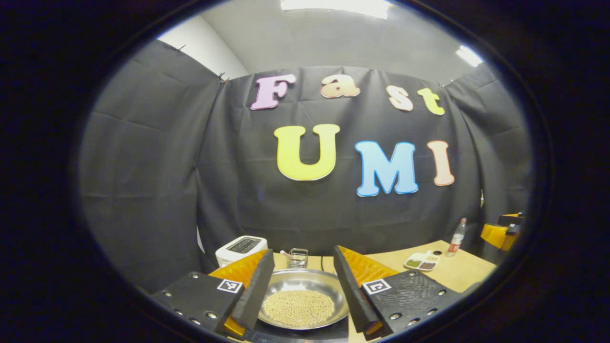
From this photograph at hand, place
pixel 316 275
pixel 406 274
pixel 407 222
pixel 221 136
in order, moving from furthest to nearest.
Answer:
pixel 221 136 > pixel 407 222 > pixel 316 275 > pixel 406 274

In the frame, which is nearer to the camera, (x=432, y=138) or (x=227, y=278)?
(x=227, y=278)

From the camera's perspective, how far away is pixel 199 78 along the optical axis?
2.441 ft

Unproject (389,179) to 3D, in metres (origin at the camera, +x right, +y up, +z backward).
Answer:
(0.445, -0.024, -0.728)

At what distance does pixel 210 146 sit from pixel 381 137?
3.418 feet

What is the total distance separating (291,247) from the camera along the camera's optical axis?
75.7 centimetres

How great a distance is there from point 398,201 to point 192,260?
4.184 feet

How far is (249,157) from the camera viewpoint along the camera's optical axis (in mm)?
816

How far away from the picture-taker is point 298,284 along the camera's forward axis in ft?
1.178

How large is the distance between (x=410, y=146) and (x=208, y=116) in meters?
1.377

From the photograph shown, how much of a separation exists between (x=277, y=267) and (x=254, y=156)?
659 mm

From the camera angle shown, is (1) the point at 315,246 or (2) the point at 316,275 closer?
(2) the point at 316,275

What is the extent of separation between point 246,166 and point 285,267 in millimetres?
635

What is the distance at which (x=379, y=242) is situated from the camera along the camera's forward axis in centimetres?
70.6

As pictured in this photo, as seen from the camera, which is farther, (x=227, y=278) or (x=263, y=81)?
(x=263, y=81)

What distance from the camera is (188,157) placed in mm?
732

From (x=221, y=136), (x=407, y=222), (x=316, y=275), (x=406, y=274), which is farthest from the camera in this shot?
(x=221, y=136)

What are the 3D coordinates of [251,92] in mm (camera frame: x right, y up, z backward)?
(-393, 684, -899)

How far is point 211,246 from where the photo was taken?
76.8cm

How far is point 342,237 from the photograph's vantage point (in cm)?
73.7

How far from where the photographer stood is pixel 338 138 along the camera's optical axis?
0.777m

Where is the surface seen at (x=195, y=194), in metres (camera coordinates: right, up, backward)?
(-0.684, -0.128, -0.763)

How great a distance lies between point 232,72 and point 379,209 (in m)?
2.398
